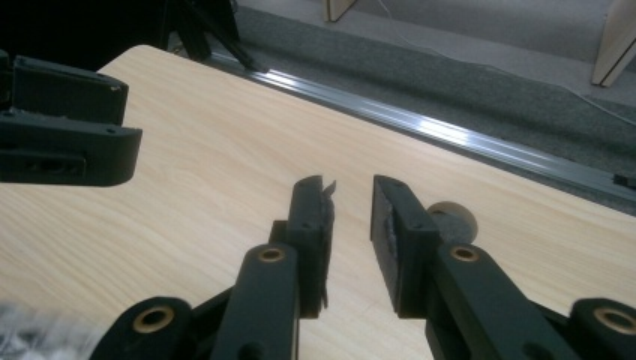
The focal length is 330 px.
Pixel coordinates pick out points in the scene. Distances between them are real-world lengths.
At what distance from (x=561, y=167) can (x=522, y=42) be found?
678 millimetres

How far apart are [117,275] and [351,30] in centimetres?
153.8

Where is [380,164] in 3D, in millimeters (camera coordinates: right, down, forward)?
(68, -17, 354)

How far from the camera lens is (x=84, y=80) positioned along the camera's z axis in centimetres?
14.3

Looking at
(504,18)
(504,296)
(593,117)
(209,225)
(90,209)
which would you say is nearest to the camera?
(504,296)

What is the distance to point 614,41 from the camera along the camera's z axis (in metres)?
1.20

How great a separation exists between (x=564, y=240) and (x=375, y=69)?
1223mm

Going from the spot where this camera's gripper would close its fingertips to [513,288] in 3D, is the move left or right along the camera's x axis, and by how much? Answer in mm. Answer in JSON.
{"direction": "right", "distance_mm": 26}

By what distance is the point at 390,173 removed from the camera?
0.35m

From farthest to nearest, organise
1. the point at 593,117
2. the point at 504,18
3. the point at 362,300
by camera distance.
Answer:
the point at 504,18, the point at 593,117, the point at 362,300

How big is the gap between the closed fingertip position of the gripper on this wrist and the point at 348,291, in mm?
192

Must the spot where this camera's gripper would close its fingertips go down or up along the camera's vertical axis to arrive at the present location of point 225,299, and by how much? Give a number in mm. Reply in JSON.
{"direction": "down", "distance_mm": 18}

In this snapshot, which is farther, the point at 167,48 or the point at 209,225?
the point at 167,48

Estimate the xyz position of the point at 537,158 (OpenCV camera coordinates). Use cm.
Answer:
(71.5, -7.0, 105.2)

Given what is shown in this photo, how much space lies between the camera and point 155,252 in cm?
31.9

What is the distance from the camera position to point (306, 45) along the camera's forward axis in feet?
5.05

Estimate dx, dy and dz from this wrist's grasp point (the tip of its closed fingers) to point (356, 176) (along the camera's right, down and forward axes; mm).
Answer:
(32, -10, 236)

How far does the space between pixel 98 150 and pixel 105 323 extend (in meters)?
0.24

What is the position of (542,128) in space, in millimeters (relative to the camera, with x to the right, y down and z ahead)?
(791, -182, 1140)

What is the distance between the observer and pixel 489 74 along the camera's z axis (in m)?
1.31

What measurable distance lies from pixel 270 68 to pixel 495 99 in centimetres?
94.0

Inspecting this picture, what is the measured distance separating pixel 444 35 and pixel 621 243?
4.684 ft

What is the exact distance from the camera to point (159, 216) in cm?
34.2

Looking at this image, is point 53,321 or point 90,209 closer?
point 53,321

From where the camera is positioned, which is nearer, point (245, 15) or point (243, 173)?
point (243, 173)

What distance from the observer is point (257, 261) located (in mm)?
67

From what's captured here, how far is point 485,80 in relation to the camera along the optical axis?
1.29 metres
